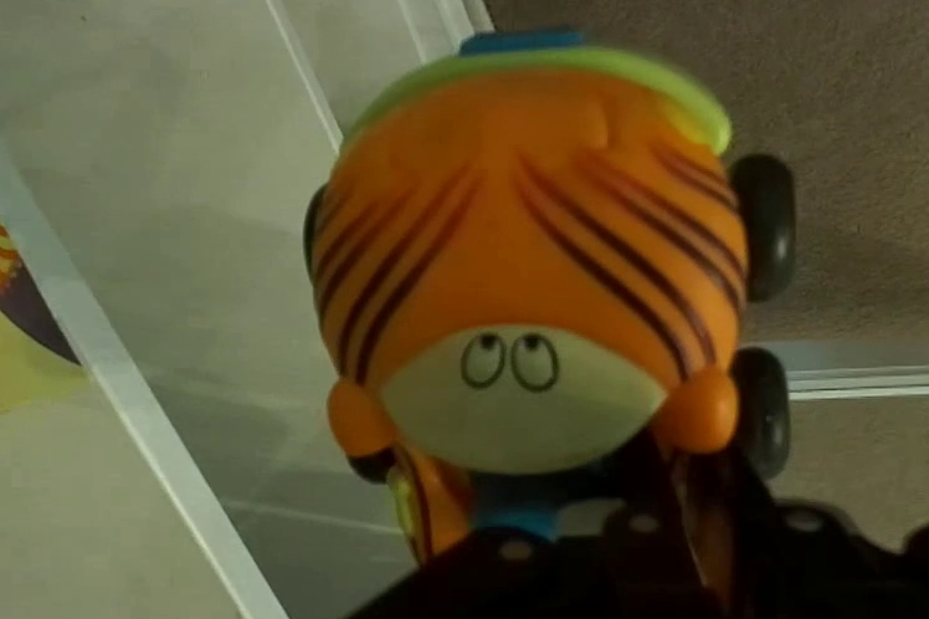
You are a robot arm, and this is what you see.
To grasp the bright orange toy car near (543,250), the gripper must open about 8.6 cm.
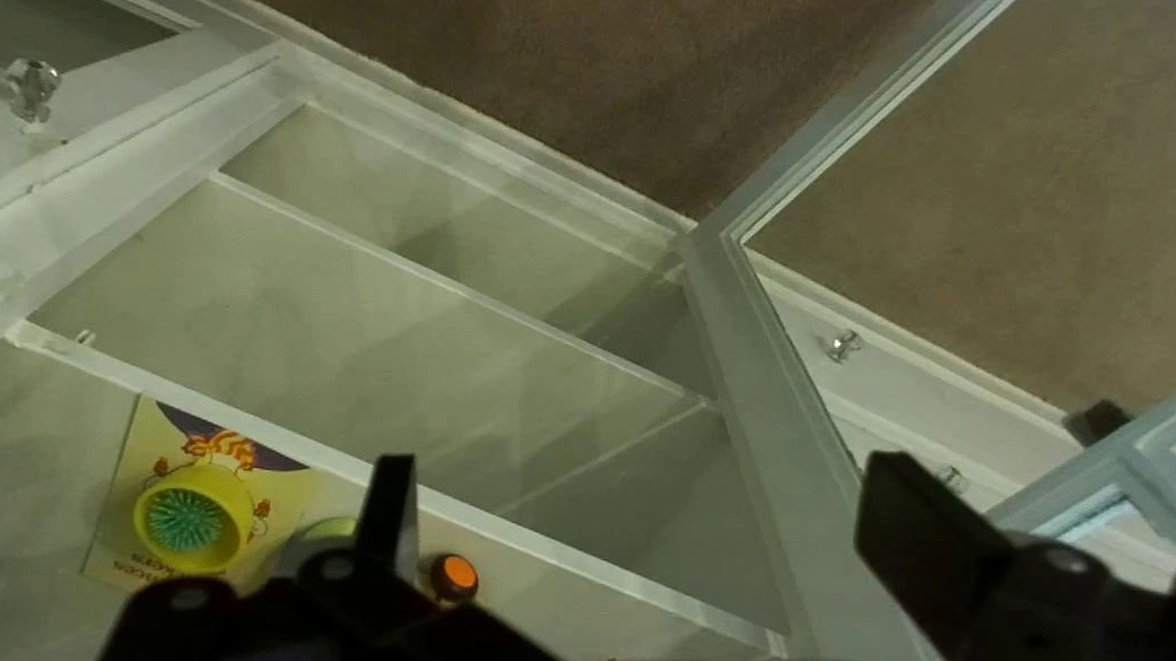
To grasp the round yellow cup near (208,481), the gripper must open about 6.0 cm.
